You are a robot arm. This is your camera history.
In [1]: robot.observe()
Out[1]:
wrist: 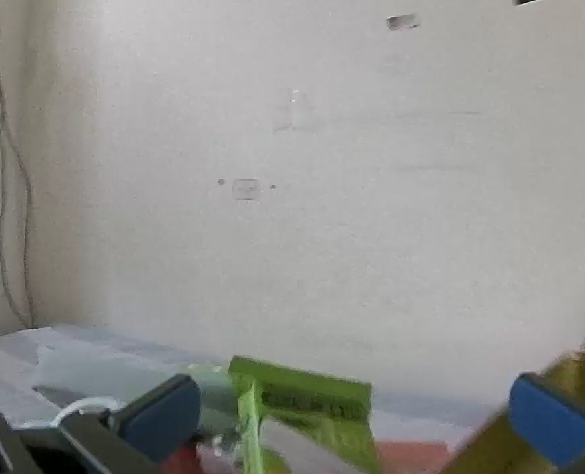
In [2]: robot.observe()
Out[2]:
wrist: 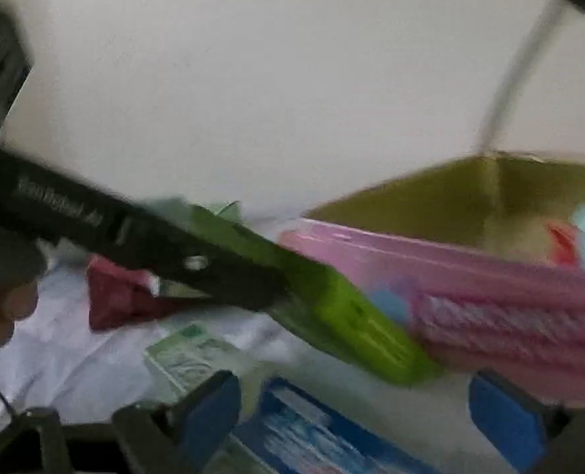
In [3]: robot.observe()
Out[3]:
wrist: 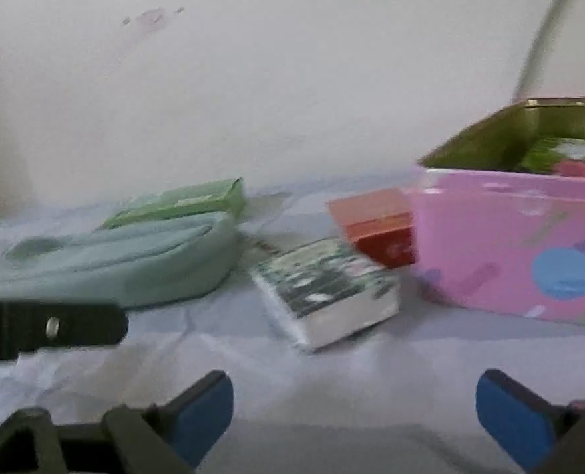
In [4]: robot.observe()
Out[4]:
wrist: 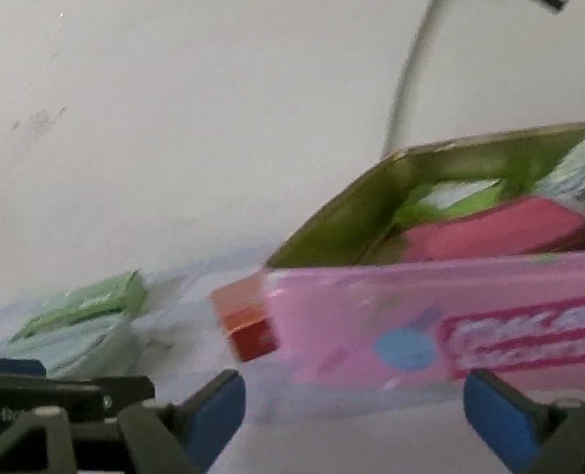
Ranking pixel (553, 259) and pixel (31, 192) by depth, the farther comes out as pixel (31, 192).
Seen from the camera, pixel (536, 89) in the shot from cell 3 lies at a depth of 44.1cm.
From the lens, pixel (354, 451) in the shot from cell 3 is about 16.5cm away.
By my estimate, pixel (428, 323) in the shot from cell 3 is 22.8cm from the camera.
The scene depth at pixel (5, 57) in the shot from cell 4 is 53.4cm.
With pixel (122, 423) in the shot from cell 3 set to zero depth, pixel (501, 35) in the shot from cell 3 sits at 34.6cm.
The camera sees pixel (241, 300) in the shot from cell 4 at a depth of 35.5cm.
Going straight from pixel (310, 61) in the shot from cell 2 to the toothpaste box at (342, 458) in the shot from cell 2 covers 49.5cm.
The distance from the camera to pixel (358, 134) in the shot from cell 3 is 51.9cm.
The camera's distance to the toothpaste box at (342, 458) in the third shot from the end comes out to 16.2cm.
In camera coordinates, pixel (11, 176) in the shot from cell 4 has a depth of 58.5cm.
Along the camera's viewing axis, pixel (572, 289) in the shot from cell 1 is 39.6cm out.
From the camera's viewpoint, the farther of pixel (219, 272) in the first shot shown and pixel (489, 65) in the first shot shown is pixel (219, 272) in the first shot shown.
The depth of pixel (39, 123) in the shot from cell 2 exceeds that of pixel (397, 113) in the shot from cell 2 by 27.8cm.
